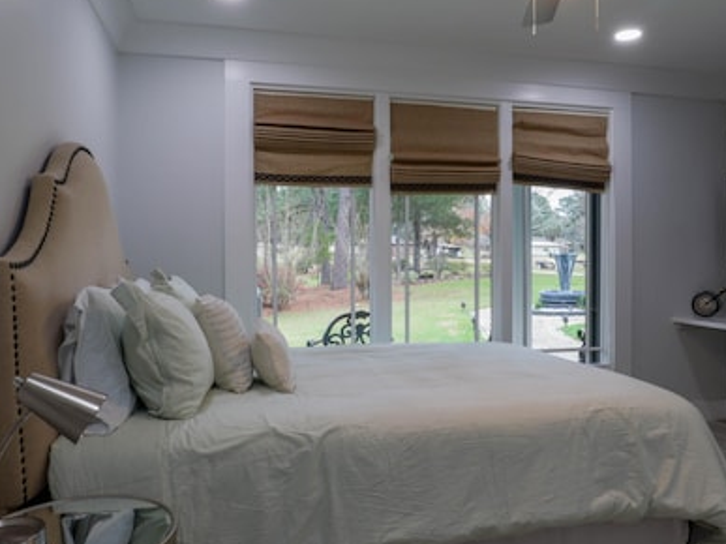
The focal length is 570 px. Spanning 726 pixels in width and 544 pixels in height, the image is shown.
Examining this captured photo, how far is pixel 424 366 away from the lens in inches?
96.3

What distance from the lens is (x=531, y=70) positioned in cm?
377

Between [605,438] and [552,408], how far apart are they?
192 millimetres

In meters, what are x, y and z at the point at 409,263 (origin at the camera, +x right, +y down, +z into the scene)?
(0.32, -0.06, 3.74)

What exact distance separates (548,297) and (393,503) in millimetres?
2745

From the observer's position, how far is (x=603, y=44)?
3.49 meters

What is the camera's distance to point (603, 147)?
393 cm

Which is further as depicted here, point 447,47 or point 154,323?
point 447,47

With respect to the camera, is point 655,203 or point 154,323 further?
point 655,203

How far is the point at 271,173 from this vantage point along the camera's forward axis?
11.3 feet

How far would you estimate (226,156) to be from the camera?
3.39 meters

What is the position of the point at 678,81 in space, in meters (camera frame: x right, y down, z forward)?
(2.28, -1.38, 4.00)

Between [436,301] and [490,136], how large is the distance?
1.16m

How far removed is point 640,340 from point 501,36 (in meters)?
2.33

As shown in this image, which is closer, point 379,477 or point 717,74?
point 379,477

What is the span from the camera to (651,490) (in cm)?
180

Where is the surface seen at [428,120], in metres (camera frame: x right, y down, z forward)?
(0.43, -0.98, 3.67)

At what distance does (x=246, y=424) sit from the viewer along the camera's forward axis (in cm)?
166

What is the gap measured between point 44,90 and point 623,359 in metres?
3.75

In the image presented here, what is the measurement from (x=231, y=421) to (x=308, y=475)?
0.27 meters

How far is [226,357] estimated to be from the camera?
199 cm
